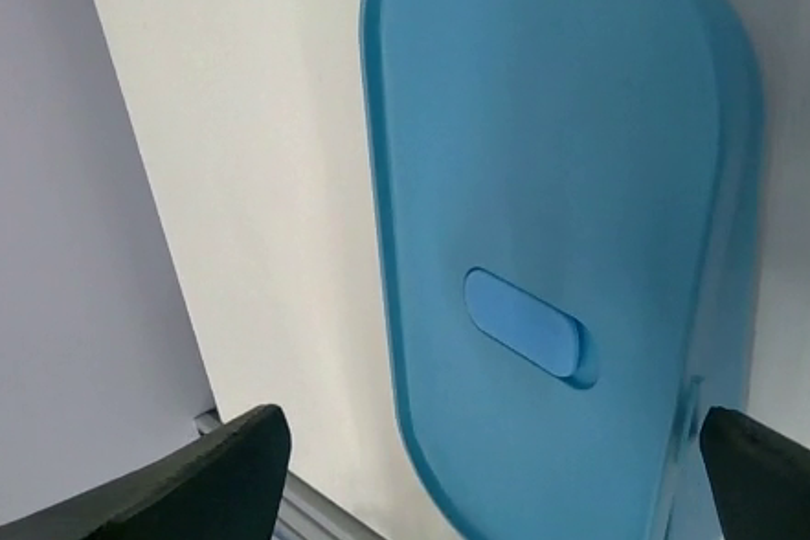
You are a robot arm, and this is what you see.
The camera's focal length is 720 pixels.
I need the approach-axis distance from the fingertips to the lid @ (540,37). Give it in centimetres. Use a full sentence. The approach-axis offset between the TCP and the lid @ (540,37) is 5.4 cm.
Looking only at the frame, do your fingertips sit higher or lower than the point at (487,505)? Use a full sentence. The fingertips are higher in the frame.
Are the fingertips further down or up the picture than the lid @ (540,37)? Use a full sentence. The fingertips are further down in the picture.
